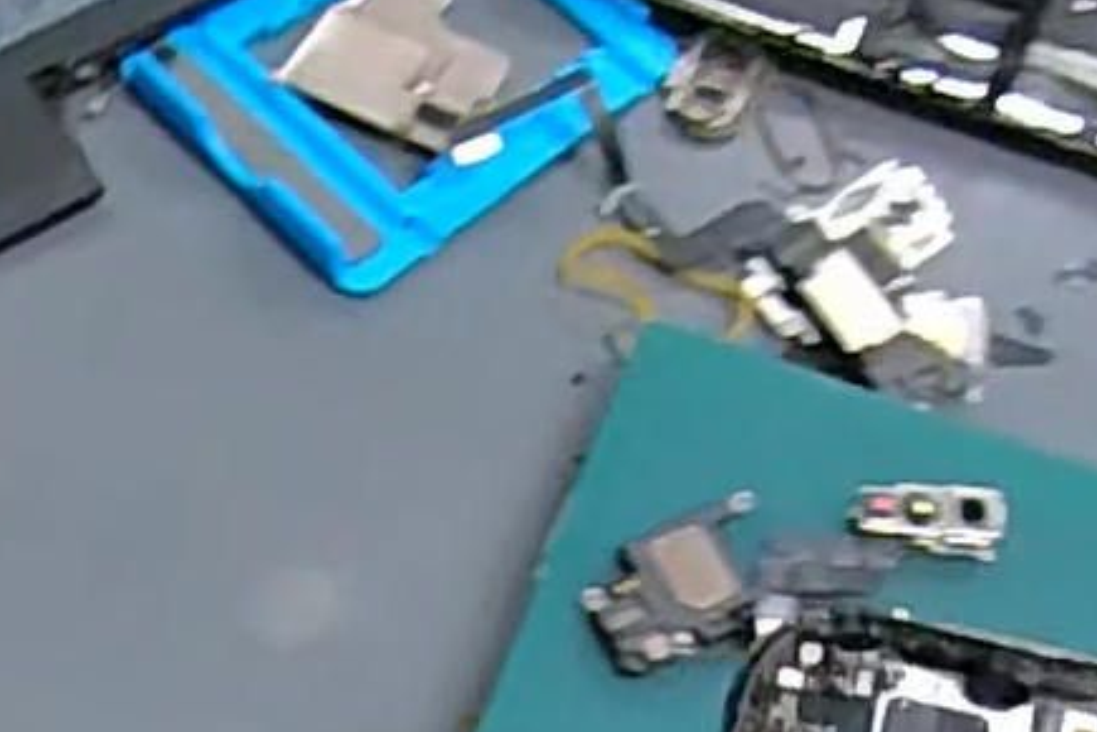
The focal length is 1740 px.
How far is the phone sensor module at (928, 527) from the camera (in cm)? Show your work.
Edge pixels: (849, 507), (1007, 527)
Physical size ≈ 2.5 cm
Size in pixels = √((1007 − 849)² + (527 − 507)²) = 159 px
Distance = focal length × physical size ÷ size in pixels = 1740 × 2.5 ÷ 159 = 27.4 cm
